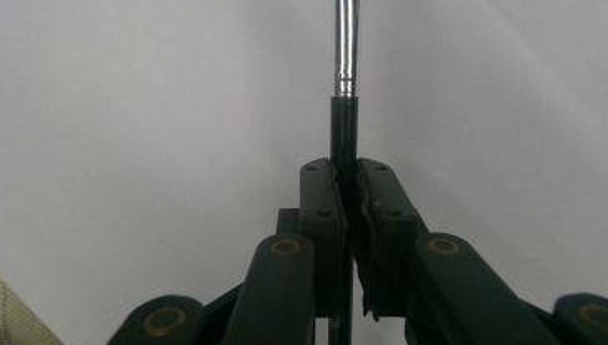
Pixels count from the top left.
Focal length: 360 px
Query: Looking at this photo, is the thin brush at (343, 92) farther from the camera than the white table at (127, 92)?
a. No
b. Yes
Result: a. No
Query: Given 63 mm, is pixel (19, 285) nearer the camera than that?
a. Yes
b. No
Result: b. No
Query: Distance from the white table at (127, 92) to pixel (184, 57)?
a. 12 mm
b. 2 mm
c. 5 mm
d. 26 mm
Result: d. 26 mm
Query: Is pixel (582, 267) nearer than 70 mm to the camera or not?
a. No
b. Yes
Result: a. No
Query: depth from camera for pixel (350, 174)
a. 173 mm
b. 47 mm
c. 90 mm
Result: c. 90 mm
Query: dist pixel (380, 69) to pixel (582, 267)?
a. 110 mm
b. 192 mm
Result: a. 110 mm
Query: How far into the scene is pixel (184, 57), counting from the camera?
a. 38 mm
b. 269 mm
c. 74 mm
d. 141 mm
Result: d. 141 mm
